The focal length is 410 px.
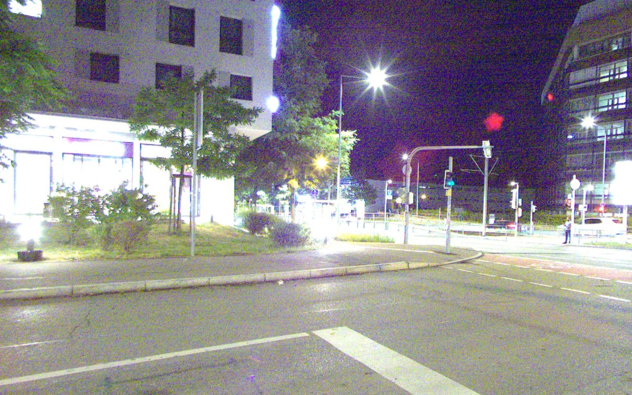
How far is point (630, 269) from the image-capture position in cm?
1104

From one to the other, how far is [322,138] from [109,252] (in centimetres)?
2242

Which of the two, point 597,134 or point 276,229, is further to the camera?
point 597,134

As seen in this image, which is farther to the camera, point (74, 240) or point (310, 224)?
point (310, 224)

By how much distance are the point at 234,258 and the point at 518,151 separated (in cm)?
3447

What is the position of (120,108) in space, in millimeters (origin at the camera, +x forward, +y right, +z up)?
(19324, -9210, 4034)

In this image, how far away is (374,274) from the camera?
28.9 ft

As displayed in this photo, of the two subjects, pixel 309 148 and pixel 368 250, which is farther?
pixel 309 148

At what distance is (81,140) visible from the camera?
18.6 m

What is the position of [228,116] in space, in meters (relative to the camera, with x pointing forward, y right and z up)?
(14.72, -3.14, 2.80)

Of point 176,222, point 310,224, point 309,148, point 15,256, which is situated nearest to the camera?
point 15,256

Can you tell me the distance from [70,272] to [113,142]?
13766 millimetres

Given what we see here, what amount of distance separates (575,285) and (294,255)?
20.2ft

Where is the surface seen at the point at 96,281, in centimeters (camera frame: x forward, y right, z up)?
(654, -355, -131)

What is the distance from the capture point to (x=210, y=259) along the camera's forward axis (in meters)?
9.01

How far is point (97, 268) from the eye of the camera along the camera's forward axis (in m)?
7.36

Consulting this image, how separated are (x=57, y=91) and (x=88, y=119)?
9.50 metres

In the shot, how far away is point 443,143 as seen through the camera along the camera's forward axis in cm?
2359

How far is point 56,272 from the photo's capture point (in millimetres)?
6865

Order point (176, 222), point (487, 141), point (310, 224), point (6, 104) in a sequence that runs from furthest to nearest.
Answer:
1. point (487, 141)
2. point (176, 222)
3. point (310, 224)
4. point (6, 104)

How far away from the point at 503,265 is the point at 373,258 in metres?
3.79

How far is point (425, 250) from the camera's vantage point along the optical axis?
1397 cm

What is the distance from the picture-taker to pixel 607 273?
10105 mm
